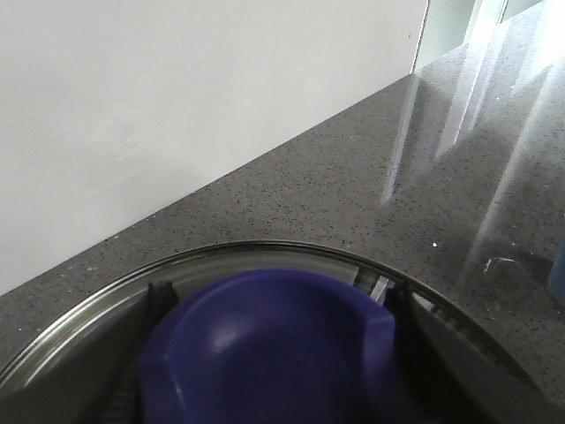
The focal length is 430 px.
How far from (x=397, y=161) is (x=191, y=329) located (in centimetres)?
46.2

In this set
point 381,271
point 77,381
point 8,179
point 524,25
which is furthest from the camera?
point 524,25

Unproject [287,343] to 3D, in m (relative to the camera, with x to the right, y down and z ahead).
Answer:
(0.001, 0.032, 0.093)

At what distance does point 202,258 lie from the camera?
18.1 cm

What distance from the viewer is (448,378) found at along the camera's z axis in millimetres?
72

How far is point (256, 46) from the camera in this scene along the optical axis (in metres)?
0.43

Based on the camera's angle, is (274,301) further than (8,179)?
No

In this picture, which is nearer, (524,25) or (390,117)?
(390,117)

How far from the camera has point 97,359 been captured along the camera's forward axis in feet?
0.24

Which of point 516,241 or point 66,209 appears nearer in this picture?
point 66,209

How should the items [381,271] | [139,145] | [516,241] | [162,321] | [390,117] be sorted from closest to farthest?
[162,321] → [381,271] → [139,145] → [516,241] → [390,117]

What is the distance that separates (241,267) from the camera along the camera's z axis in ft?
0.59

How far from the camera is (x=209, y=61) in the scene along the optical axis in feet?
1.28

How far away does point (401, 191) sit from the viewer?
47.3 centimetres

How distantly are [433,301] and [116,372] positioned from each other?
12.3 cm

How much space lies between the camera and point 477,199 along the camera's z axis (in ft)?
1.54

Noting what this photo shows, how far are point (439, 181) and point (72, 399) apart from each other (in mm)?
476

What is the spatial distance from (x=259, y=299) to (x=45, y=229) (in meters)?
0.30

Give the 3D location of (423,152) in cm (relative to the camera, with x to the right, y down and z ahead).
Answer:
(17.2, -5.1, 53.6)

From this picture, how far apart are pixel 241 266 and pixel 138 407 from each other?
0.346 feet

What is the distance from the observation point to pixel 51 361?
146 mm

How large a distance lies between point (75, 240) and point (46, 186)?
0.202 ft

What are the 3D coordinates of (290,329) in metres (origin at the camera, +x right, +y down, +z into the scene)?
(0.002, 0.029, 0.095)
